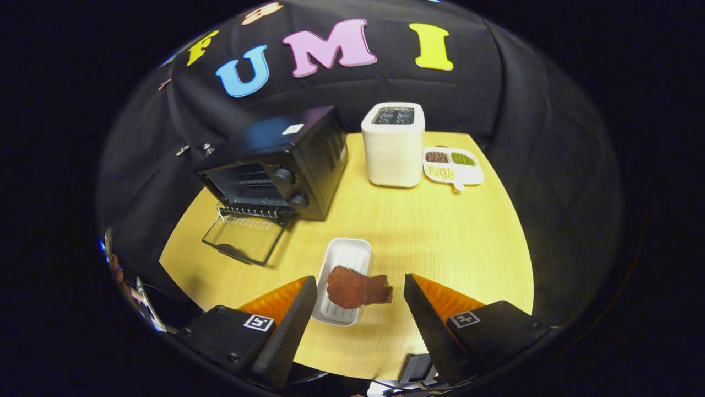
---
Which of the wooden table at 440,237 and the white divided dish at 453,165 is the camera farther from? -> the white divided dish
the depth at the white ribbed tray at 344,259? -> approximately 280 millimetres
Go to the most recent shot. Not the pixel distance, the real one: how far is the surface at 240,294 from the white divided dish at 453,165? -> approximately 599 millimetres
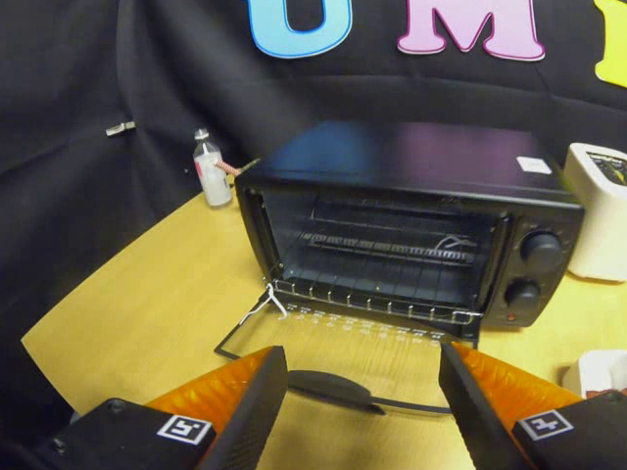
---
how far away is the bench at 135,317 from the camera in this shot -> approximately 429 millimetres
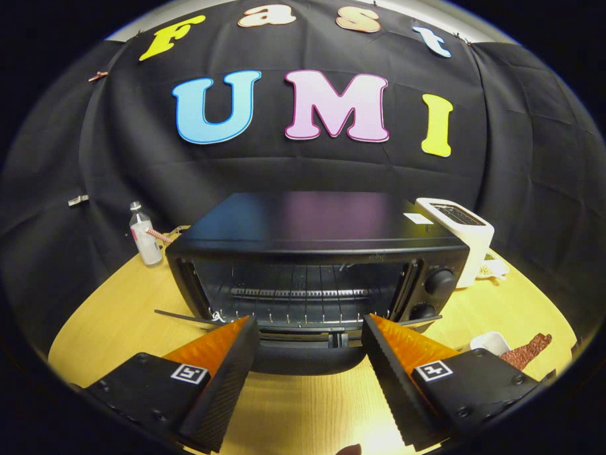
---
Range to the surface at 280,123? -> approximately 627 millimetres
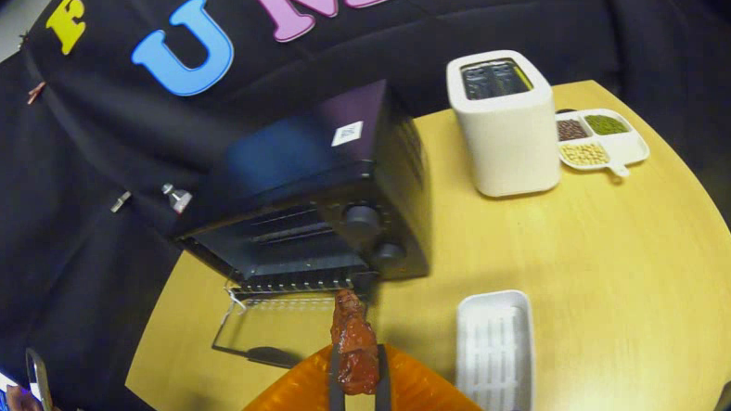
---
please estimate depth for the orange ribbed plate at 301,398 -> approximately 81 millimetres
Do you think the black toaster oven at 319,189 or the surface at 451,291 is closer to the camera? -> the black toaster oven at 319,189
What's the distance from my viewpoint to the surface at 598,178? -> approximately 337 millimetres
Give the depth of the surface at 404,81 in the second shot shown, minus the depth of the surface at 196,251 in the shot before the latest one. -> 459 millimetres
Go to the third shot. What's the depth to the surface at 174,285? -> approximately 397 millimetres
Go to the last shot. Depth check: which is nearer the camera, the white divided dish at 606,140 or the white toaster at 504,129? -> the white toaster
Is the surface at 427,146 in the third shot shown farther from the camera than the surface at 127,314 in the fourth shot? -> no
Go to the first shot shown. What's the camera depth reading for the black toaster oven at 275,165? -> approximately 257 millimetres
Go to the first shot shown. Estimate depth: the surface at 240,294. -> approximately 272 millimetres
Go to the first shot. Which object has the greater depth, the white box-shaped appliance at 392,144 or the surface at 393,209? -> the surface at 393,209
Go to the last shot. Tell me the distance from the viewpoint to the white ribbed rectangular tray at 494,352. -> approximately 243 millimetres
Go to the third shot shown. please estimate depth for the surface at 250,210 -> approximately 281 millimetres
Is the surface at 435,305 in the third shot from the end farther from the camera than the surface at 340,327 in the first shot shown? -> yes
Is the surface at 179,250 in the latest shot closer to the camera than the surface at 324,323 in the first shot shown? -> no
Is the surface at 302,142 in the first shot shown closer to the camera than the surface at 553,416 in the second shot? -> no
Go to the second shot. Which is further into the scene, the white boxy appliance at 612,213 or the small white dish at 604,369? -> the white boxy appliance
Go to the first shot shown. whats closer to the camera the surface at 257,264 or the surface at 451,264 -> the surface at 451,264
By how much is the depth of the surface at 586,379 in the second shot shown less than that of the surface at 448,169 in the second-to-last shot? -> 510 millimetres
